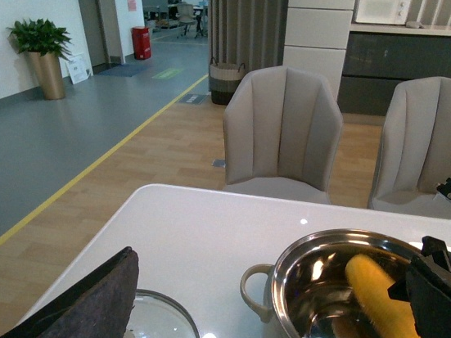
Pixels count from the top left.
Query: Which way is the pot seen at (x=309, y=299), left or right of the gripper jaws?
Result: Right.
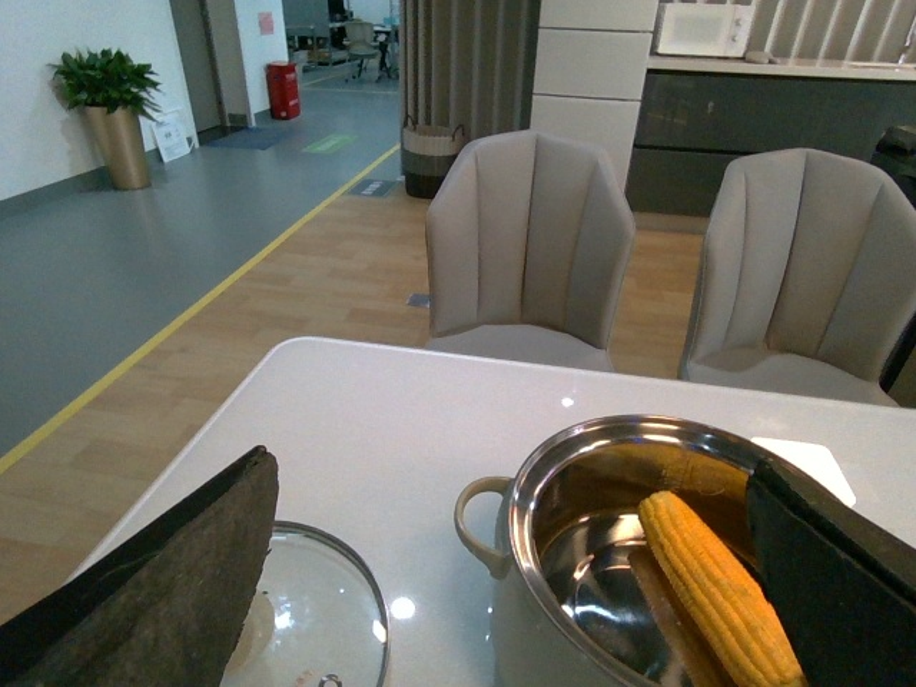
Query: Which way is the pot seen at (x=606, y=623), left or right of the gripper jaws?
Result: Right.
